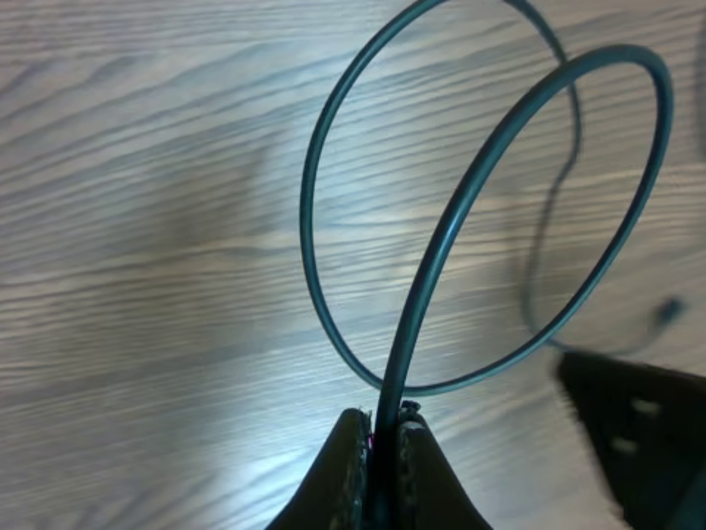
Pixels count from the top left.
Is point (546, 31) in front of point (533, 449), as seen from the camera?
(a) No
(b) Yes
b
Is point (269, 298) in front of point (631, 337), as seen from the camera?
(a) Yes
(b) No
a
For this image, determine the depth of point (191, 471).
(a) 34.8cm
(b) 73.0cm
a
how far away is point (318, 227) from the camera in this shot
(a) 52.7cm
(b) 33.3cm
b
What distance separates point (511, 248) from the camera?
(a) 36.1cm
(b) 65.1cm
a
